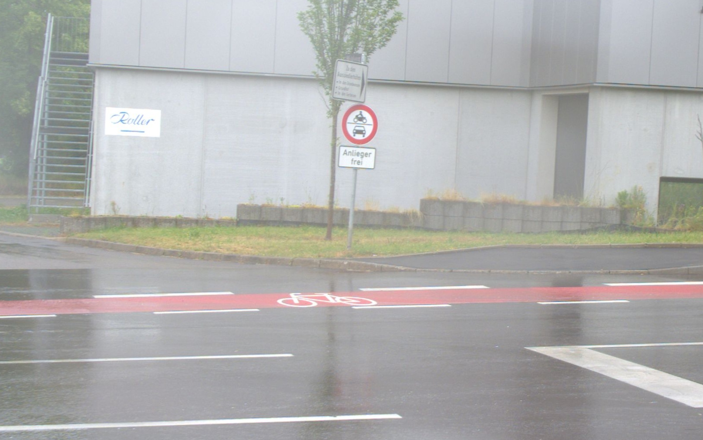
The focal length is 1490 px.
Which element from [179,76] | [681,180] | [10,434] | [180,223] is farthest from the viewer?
[179,76]

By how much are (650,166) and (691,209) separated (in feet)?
5.35

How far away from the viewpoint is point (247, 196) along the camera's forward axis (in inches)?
1330

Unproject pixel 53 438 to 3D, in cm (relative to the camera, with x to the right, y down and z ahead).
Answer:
(-166, 121, 831)

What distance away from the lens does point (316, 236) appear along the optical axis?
26.1 m

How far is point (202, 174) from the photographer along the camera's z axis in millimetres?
33643

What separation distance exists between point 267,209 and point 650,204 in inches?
300

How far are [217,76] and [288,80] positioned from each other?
1.59 metres

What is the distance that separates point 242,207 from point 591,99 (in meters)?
8.14

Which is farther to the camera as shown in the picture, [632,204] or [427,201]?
[427,201]

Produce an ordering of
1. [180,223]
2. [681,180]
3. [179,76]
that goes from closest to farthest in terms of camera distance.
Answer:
1. [180,223]
2. [681,180]
3. [179,76]

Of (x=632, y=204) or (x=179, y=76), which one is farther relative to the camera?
(x=179, y=76)

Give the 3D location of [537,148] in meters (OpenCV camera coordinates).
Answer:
(4.33, -1.65, 34.66)

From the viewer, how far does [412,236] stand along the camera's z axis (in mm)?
25569

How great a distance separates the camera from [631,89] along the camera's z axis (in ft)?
97.4

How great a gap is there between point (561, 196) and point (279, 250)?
1309 cm

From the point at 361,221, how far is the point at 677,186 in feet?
30.2

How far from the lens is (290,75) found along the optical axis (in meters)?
33.6

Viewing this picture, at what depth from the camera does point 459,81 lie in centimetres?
3412

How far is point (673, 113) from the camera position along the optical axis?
2986 centimetres

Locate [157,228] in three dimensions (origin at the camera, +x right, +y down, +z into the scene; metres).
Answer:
(-3.58, 0.16, 27.54)

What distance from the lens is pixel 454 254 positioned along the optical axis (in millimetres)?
21254
